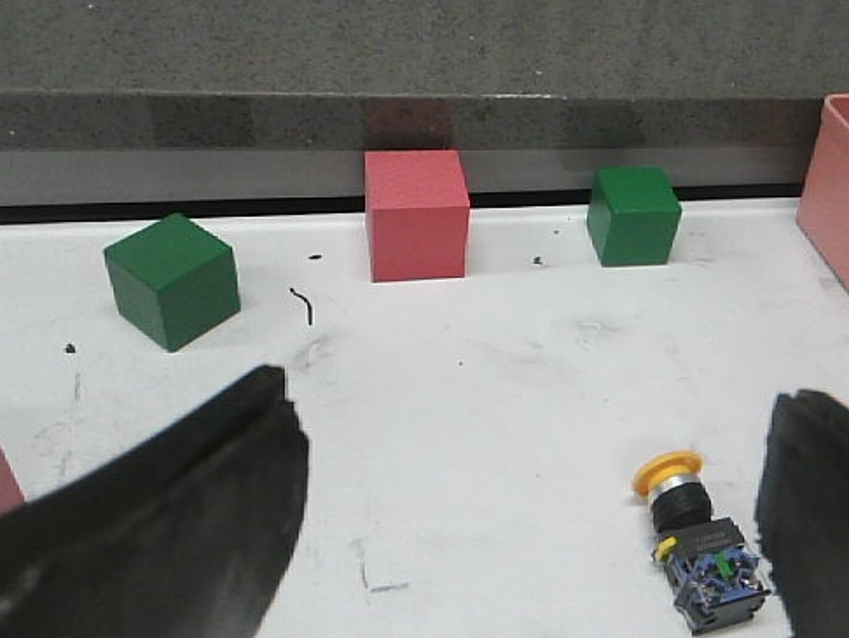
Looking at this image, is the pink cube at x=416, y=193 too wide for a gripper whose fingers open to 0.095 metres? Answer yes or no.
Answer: No
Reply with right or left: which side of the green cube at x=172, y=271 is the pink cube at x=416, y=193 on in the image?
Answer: Right
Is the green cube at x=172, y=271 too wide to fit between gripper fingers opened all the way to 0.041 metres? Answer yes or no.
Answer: Yes
